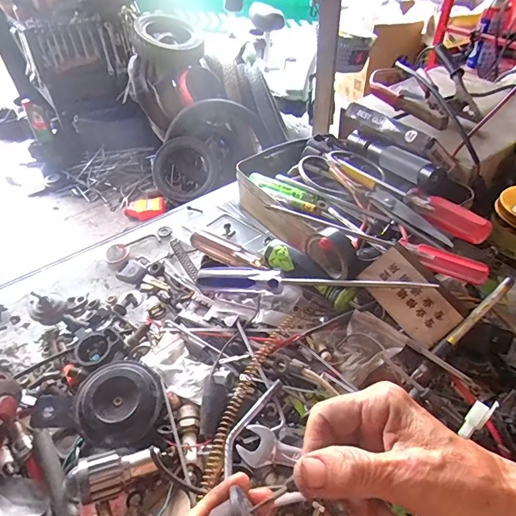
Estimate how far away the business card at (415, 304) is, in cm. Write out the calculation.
Endpoints: (375, 260), (448, 333)
Real span ≈ 9.6 cm
Span in pixels = √((448 − 375)² + (333 − 260)²) = 103 px
Focal length ≈ 390 px
Depth = focal length × real span / span in pixels = 390 × 9.6 / 103 = 36.3 cm
